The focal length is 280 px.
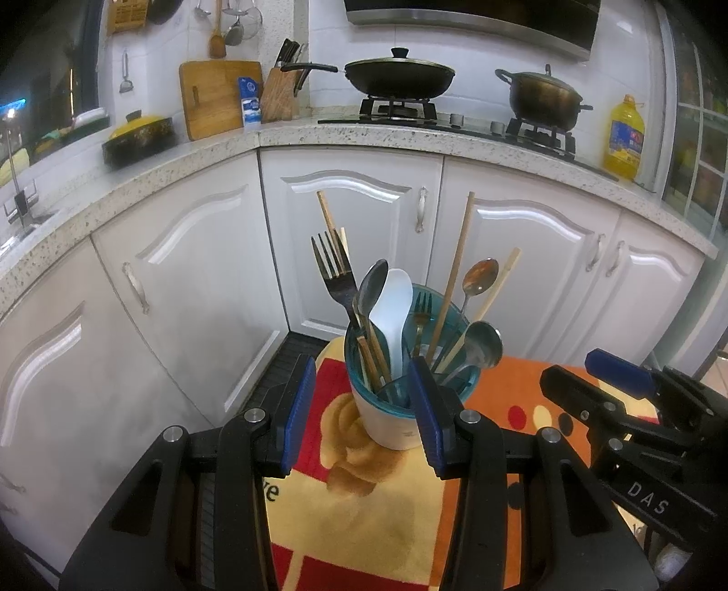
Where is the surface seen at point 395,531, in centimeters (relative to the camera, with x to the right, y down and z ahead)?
(3.5, 22.9, 20.2)

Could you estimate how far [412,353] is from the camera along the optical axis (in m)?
0.28

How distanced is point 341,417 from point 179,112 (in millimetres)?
947

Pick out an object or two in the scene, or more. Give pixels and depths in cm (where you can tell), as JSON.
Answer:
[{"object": "wok", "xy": [395, 77], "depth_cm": 56.1}, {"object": "pot", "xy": [541, 98], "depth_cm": 49.0}, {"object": "cup", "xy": [386, 425], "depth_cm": 22.3}, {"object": "speckled counter", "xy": [346, 137], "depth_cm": 51.7}, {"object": "white spoon", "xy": [393, 309], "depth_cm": 26.3}, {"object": "oil bottle", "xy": [625, 137]}]

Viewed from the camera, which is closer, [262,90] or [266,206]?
[266,206]

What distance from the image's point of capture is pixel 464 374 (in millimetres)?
226

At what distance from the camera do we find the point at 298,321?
3.234 feet

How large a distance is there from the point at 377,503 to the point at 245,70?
121.6 cm

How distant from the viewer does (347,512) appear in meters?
0.22

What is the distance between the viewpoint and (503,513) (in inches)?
1.60

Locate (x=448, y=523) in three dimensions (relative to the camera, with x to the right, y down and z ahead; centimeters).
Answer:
(9.0, 22.8, 20.3)

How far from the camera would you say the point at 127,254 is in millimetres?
342

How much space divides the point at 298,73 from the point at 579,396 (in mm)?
1094

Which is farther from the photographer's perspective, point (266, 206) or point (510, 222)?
point (266, 206)

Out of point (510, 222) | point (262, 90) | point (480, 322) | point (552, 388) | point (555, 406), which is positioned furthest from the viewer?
point (262, 90)

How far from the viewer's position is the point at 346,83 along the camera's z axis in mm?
899

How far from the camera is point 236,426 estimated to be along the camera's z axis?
0.235ft

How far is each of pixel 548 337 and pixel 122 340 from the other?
1027mm
